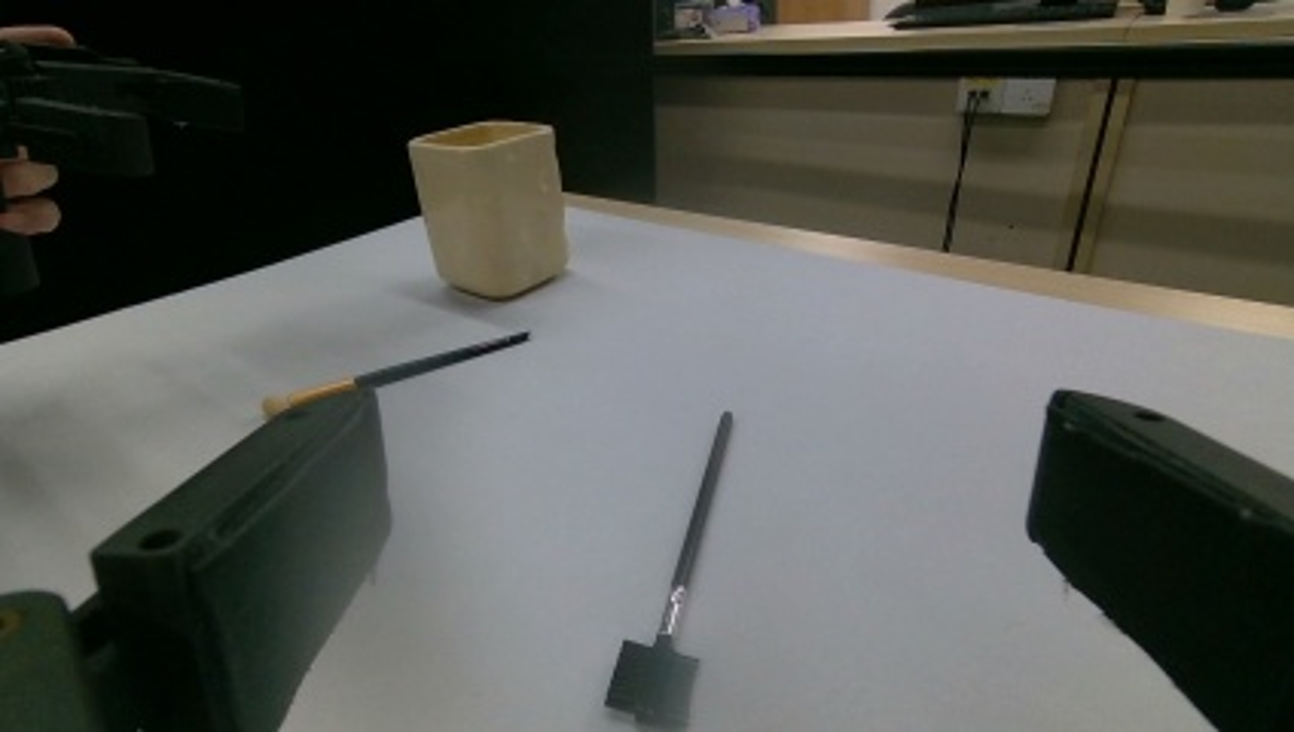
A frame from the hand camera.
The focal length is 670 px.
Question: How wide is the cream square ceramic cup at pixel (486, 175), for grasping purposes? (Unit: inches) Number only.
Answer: 3.8

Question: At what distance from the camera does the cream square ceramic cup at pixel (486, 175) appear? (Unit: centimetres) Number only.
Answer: 43.2

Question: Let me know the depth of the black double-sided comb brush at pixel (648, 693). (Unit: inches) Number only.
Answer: 7.9

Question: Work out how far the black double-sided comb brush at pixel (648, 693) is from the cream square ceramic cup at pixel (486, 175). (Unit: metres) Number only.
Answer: 0.339

